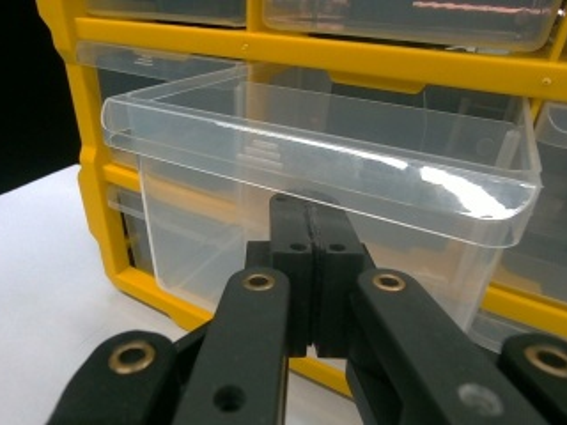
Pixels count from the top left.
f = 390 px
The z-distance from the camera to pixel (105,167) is 27.2 centimeters.
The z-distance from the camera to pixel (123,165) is 26.8 centimeters.
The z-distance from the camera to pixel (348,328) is 8.6 centimeters.
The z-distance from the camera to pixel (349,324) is 8.5 centimeters.
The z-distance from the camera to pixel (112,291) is 33.0 centimeters.
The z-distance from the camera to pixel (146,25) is 20.5 centimeters.
